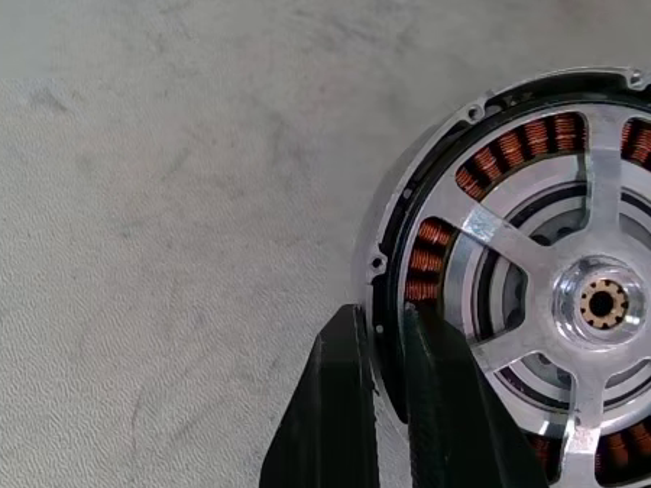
Measure how far the surface at <327, 345> and the surface at <171, 173> are from each other.
A: 12.7 inches
B: 6.8 inches
C: 3.6 inches
D: 1.9 inches
C
Measure how far the surface at <96, 41> and the surface at <47, 239> are from each other.
A: 2.4 inches
B: 1.7 inches
A
Measure how far the surface at <469, 362> and the surface at <347, 398> are from each other.
A: 0.7 inches
B: 3.1 inches
C: 1.5 inches
A
What is the depth value of the surface at <326, 474>?
A: 1.7 inches
B: 2.5 inches
C: 1.1 inches
D: 0.8 inches
B
Checking: how far is the surface at <347, 398> from my camera right now?
A: 1.5 inches
B: 2.9 inches
C: 5.5 inches
B
For my depth test, please say which of the surface at <47, 239> and the surface at <327, 345> is the farther object.
A: the surface at <327, 345>
B: the surface at <47, 239>
B
Depth of the surface at <96, 41> from the viewer?
A: 6.6 inches
B: 10.3 inches
A
